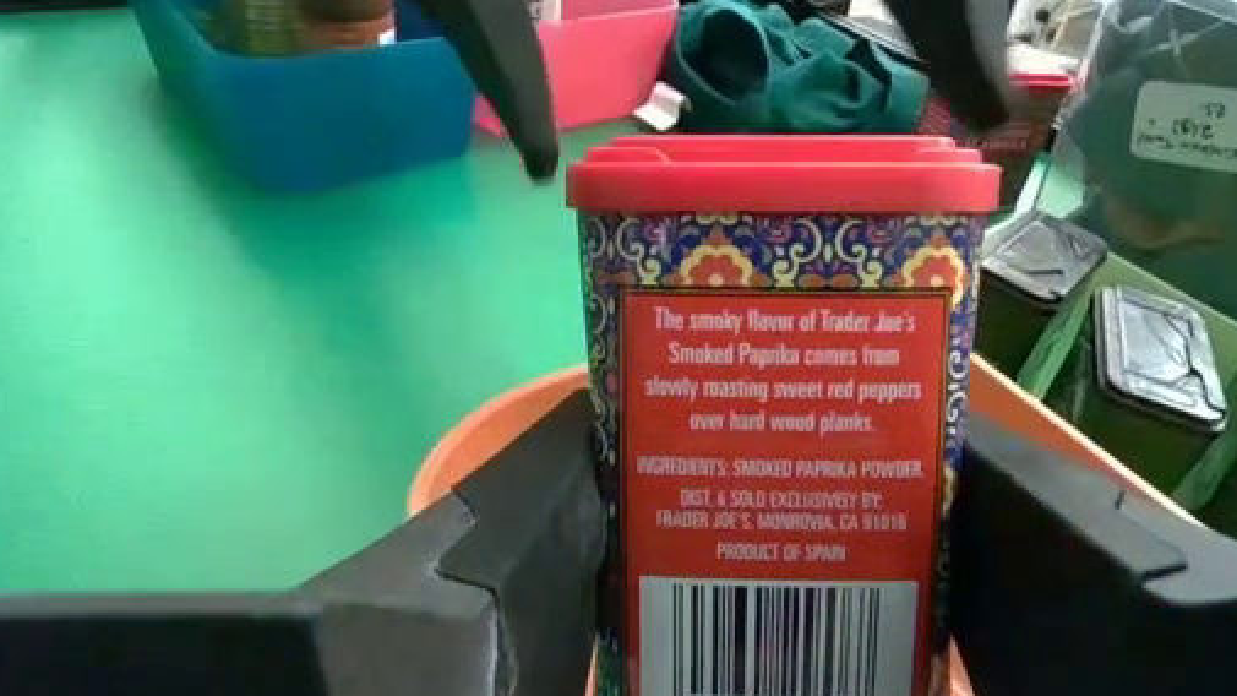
The longest visible dimension of the red lid located at (645, 175) is 4.1 cm.
Of the blue tray located at (324, 121) and the red lid located at (645, 175), the camera is farther from the blue tray.
The vector from the red lid located at (645, 175) to the blue tray located at (324, 121) has a length of 32.4 cm.
